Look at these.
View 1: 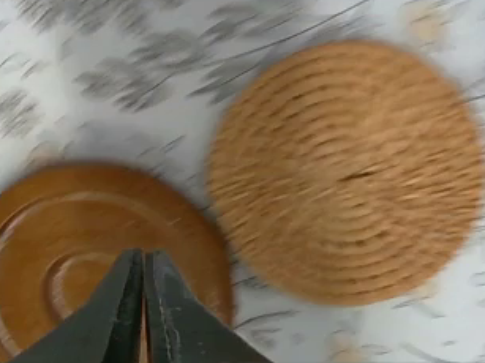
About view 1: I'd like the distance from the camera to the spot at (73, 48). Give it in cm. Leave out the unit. 22.1
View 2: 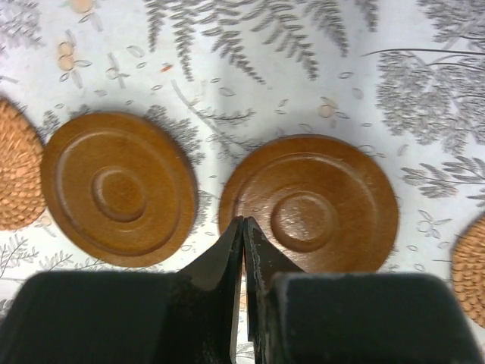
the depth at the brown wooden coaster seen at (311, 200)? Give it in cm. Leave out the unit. 18.1
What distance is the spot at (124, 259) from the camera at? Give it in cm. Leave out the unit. 21.2
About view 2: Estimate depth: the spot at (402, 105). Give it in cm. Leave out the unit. 16.2
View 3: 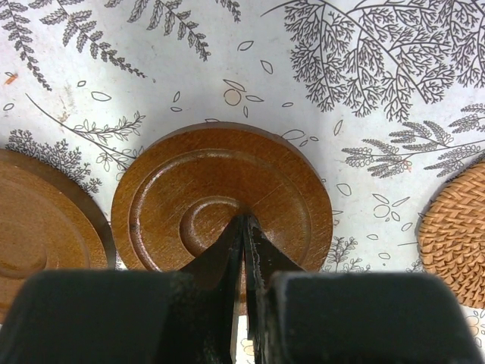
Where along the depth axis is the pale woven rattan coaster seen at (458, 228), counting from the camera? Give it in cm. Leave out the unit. 14.9
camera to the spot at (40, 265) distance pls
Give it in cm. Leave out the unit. 16.2
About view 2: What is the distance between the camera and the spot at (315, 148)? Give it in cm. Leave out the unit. 16.7
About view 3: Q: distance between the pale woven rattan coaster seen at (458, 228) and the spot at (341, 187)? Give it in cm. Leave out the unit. 6.5
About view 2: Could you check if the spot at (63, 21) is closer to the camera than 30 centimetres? Yes
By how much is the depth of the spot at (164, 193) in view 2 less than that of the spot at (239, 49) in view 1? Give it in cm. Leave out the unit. 3.3
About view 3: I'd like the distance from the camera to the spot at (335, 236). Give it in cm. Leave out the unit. 15.9
